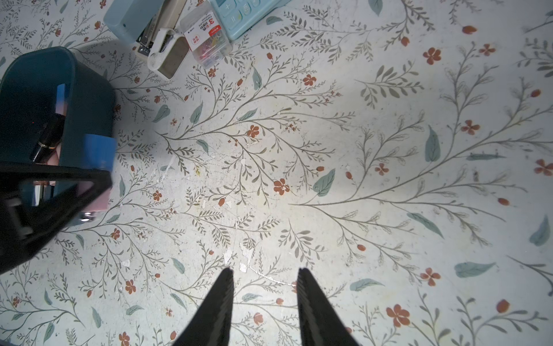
the light blue calculator near 239,13 side relative to gripper (left/right) - left
the light blue calculator near 239,13 forward separation from the jaw tips along the gripper's pointing direction - 252 mm
